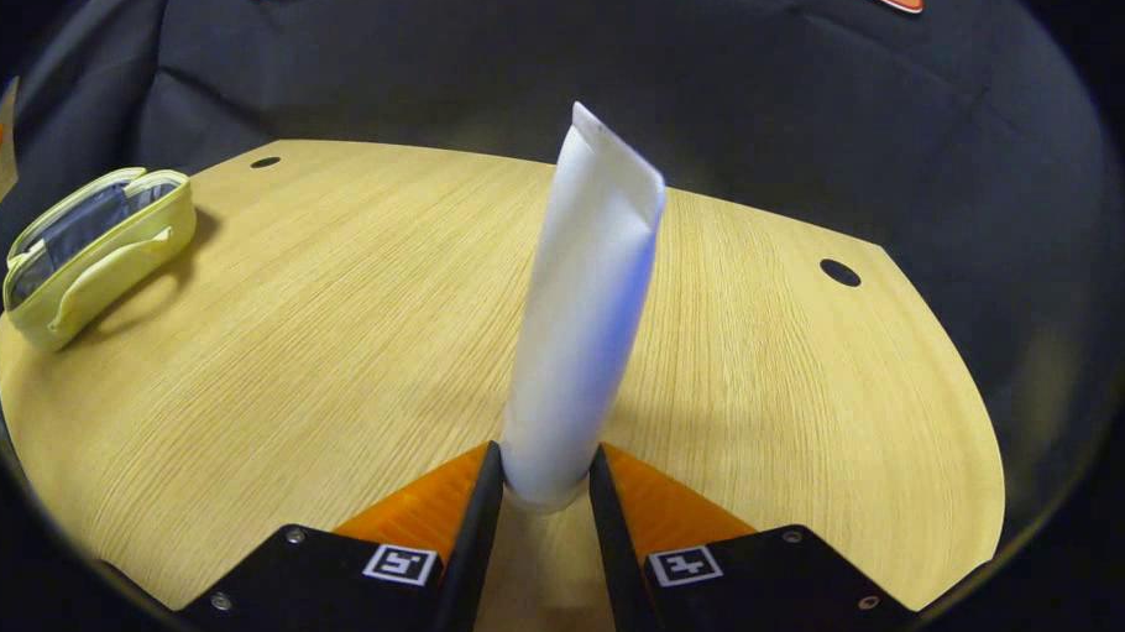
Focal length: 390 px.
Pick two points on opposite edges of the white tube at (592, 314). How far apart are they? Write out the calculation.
True size ≈ 3.0 cm
Opposite edges: (527, 300), (637, 325)
Size in pixels = sqrt((637 - 527)^2 + (325 - 300)^2) = 113 px
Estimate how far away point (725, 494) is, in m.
0.154
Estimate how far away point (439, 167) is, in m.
0.470
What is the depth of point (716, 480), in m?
0.161
